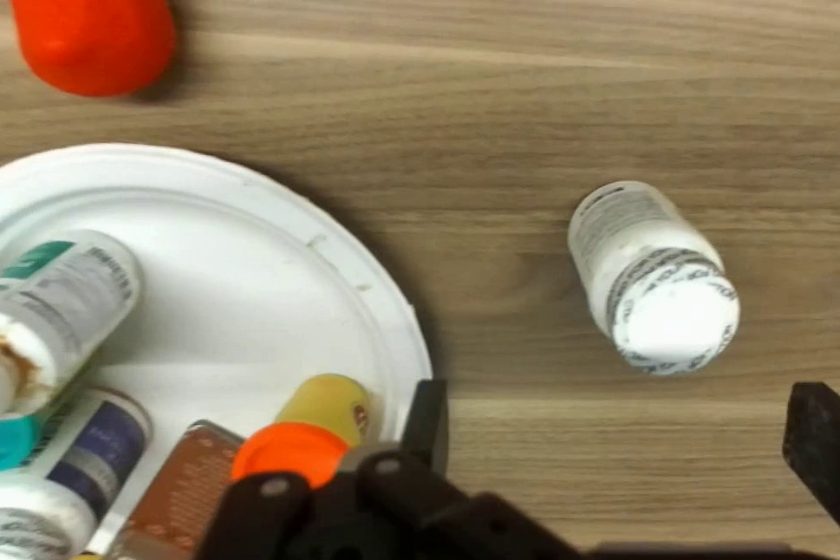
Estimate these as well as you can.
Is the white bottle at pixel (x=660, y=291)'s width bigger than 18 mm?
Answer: Yes.
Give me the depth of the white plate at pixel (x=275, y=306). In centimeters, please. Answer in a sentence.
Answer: The white plate at pixel (x=275, y=306) has a depth from the camera of 28.1 cm.
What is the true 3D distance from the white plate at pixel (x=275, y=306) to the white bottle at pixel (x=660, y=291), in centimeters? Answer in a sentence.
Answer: The actual distance between the white plate at pixel (x=275, y=306) and the white bottle at pixel (x=660, y=291) is close to 17.2 cm.
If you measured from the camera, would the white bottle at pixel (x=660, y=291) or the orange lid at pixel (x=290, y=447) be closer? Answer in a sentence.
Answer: Of the white bottle at pixel (x=660, y=291) and the orange lid at pixel (x=290, y=447), the one in front from the camera's view is the white bottle.
